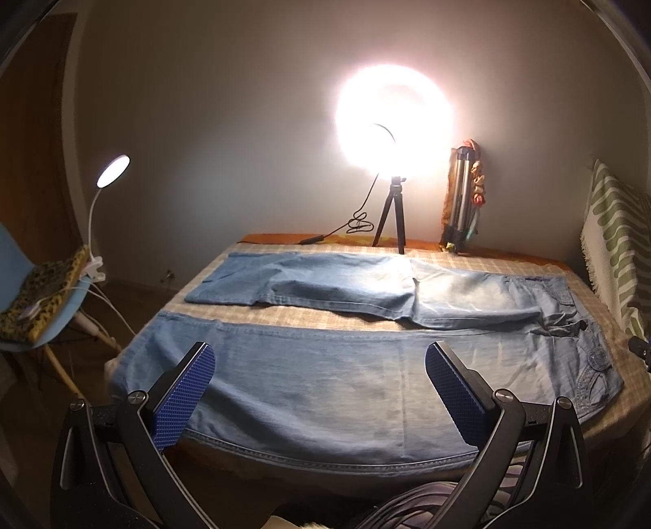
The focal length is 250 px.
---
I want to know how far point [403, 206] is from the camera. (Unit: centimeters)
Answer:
I'd say 64.6 centimetres.
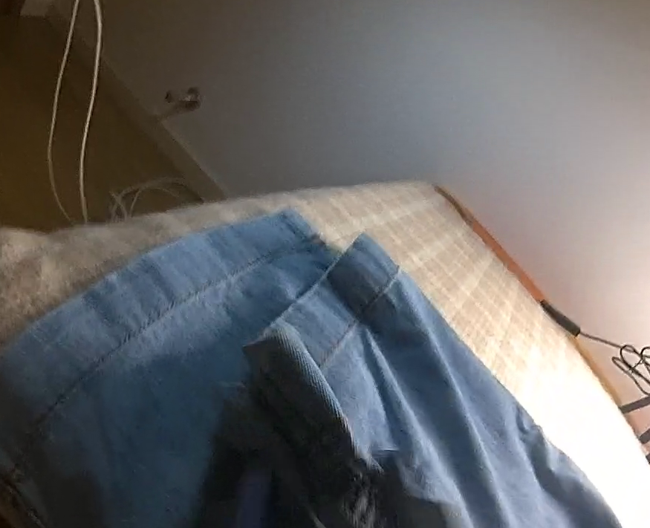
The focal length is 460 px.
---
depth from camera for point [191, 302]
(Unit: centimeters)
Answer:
About 16.5 centimetres from the camera.
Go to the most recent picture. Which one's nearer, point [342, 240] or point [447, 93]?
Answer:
Point [342, 240] is the nearer one.
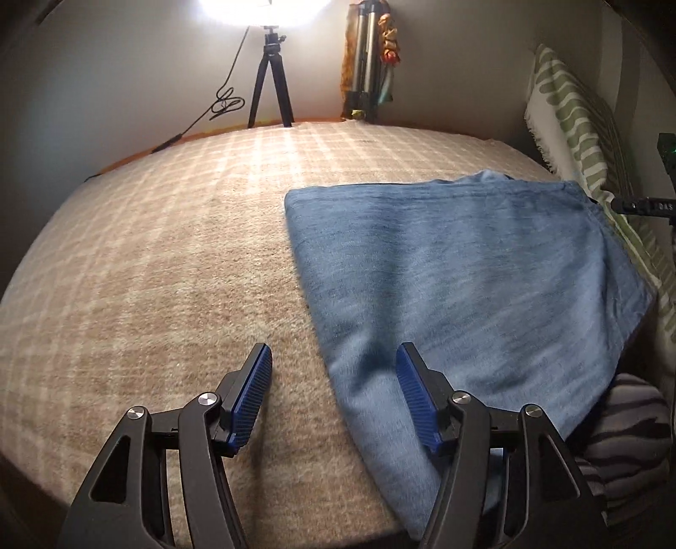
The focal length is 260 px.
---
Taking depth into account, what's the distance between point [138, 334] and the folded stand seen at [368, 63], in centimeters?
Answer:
Estimated: 55.4 centimetres.
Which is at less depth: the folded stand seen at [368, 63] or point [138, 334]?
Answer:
Pretty sure it's point [138, 334].
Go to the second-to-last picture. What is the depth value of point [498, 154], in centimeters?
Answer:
59.3 centimetres from the camera.
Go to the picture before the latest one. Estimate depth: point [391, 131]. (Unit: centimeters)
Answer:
66.5 centimetres.
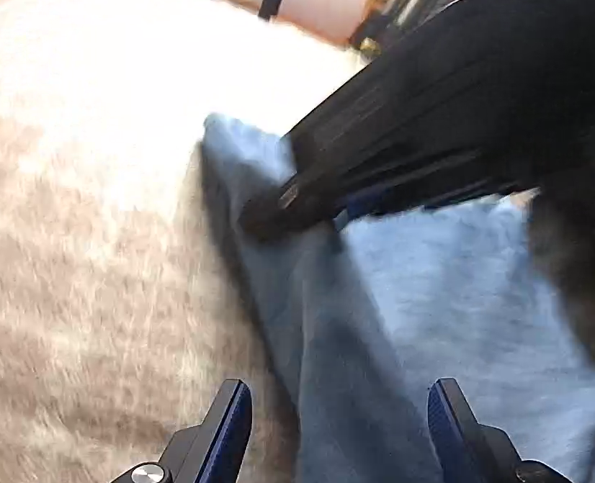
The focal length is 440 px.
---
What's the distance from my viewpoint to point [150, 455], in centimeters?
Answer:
Roughly 11.6 centimetres from the viewpoint.
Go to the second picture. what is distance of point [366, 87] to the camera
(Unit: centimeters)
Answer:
I'd estimate 66.6 centimetres.
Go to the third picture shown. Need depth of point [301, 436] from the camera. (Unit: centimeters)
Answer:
That's 9.4 centimetres.
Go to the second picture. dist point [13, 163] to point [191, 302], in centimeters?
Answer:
About 69.0 centimetres, straight-line.
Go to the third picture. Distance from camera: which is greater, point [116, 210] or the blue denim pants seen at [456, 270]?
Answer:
Point [116, 210] is farther.
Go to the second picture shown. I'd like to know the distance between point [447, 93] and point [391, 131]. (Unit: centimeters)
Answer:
10.5 centimetres
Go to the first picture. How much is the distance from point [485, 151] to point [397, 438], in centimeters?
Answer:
Somewhere around 69.1 centimetres.
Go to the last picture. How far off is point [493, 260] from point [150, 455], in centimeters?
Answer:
Just about 27.5 centimetres.
